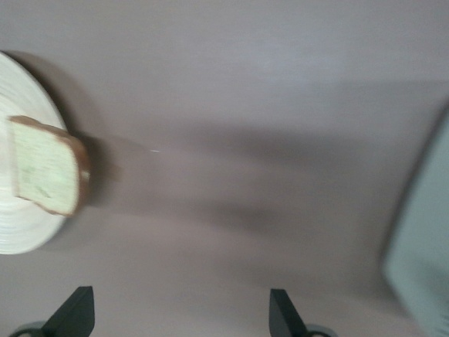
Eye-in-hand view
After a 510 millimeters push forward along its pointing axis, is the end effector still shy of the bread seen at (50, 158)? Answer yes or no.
No
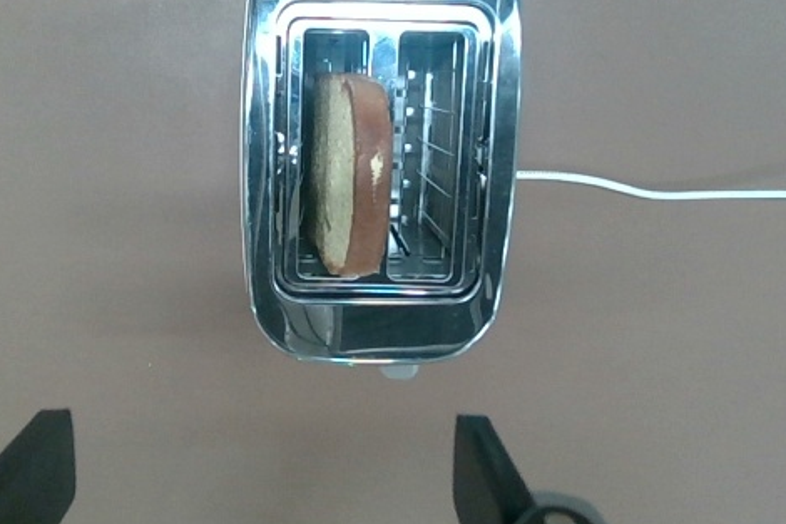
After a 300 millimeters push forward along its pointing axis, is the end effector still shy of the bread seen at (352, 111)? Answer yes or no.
No
